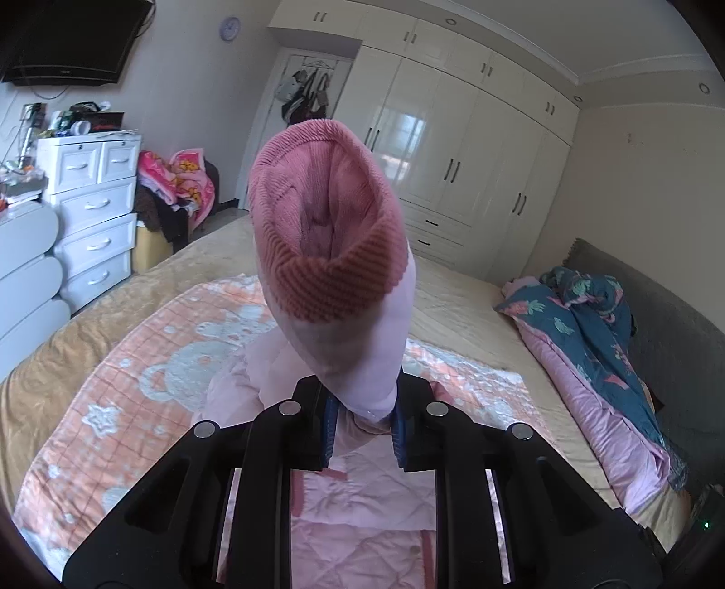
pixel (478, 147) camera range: 2.21 m
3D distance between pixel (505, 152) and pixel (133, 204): 2.95 m
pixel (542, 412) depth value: 0.65 m
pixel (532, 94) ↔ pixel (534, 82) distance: 0.17 m
